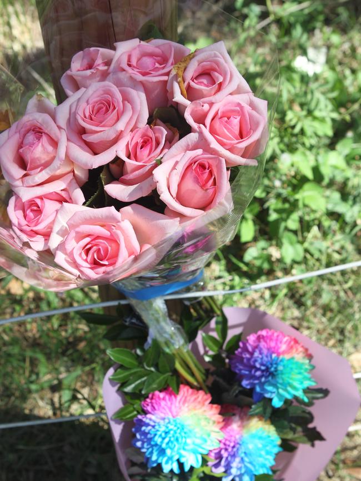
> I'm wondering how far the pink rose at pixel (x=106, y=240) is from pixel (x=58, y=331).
Roughly 71.9 cm.
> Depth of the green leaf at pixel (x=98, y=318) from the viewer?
Estimated at 93.2 cm.
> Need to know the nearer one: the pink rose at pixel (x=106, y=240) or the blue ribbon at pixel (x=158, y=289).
The pink rose, by the look of it.
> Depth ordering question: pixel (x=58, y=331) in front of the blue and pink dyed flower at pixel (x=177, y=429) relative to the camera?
no
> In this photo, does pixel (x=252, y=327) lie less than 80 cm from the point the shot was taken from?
no
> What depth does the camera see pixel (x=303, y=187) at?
Approximately 135.8 cm.
